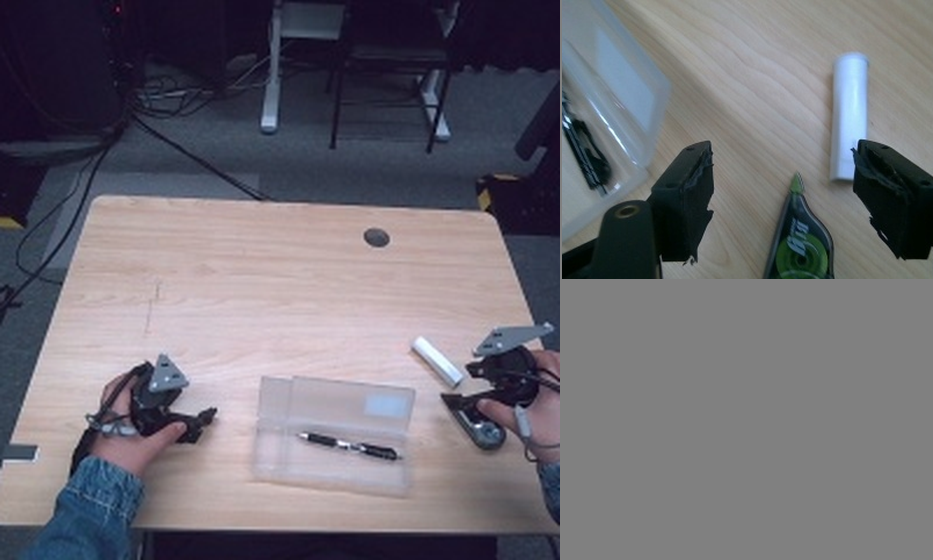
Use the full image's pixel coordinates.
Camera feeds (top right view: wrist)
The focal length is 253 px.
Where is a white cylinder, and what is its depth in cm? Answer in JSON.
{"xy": [849, 113], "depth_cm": 16.8}
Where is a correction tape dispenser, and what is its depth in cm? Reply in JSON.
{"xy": [800, 241], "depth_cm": 15.1}
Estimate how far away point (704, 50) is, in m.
0.20
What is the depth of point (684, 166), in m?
0.08
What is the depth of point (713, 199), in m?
0.17
